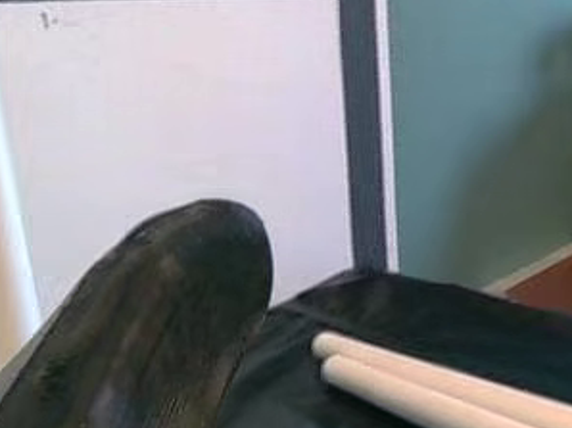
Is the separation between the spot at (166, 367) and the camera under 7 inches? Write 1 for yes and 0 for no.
1
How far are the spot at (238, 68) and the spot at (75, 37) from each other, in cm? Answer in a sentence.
In the real scene, the spot at (238, 68) and the spot at (75, 37) are separated by 19.6 centimetres, point to point.
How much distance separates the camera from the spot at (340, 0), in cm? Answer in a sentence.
The spot at (340, 0) lies at roughly 101.0 centimetres from the camera.
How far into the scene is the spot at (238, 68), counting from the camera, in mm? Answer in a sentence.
The z-distance from the camera to the spot at (238, 68) is 916 millimetres.
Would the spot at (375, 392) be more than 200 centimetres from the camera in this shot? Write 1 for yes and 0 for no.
0
